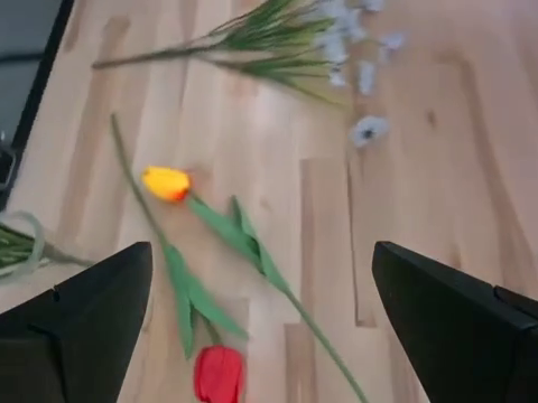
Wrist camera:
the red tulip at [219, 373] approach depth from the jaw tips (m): 0.080
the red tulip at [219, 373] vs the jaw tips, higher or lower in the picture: lower
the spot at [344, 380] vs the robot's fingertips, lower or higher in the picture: lower
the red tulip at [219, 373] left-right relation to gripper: left
